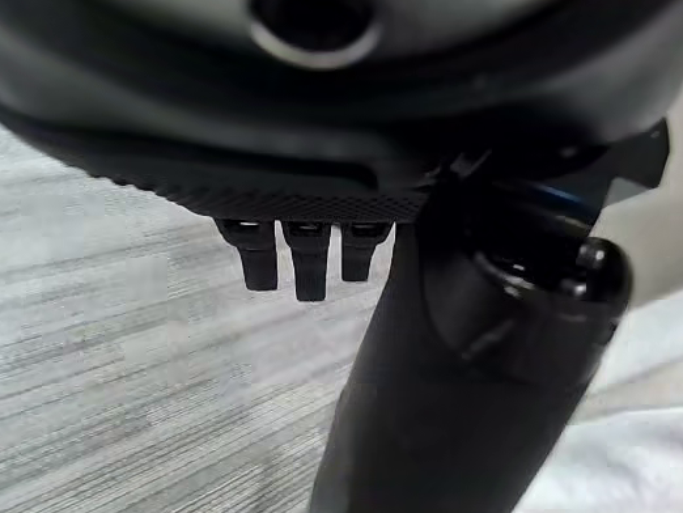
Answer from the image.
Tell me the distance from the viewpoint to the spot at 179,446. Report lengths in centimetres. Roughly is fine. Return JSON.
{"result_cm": 57}
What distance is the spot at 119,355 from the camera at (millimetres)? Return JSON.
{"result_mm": 593}
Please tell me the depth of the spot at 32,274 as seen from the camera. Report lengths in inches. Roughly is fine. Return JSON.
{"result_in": 24}
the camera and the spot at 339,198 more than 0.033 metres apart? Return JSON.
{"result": true}
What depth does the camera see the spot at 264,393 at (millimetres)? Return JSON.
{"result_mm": 643}
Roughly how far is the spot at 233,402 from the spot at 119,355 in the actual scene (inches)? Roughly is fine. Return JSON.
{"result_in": 7}
